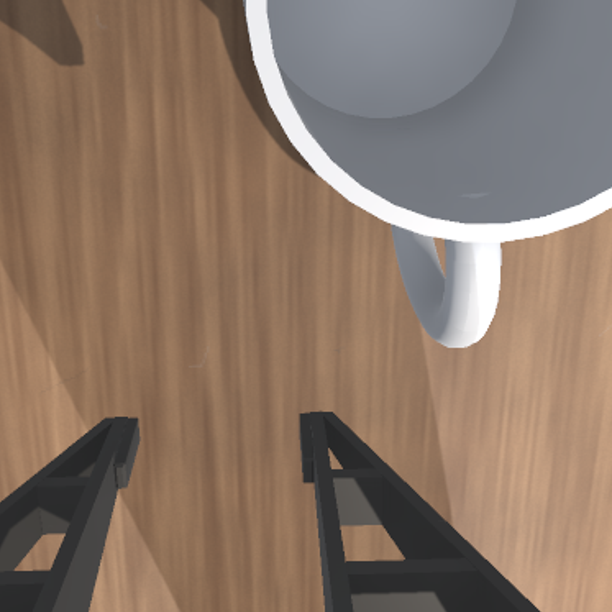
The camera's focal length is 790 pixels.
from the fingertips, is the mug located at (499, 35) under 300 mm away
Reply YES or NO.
YES
